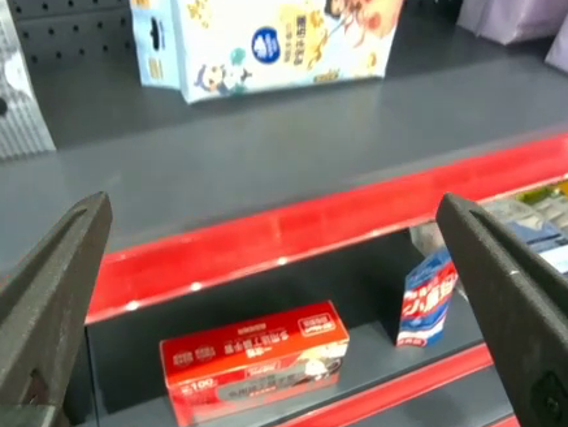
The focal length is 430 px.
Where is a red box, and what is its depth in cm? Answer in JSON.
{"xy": [252, 358], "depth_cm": 52.9}
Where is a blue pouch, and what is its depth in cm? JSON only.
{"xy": [428, 302], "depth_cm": 61.9}
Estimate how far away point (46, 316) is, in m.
0.085
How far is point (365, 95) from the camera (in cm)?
40.9
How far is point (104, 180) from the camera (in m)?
0.317
